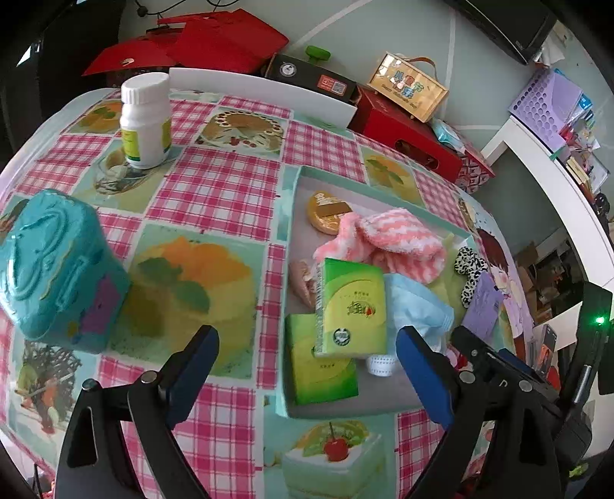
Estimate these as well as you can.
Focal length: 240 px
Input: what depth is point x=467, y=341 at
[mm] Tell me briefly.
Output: Depth: 142 mm.
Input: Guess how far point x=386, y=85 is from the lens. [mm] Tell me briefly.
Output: Depth: 480 mm.
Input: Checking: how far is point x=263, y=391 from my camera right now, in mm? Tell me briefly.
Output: 146 mm, roughly.
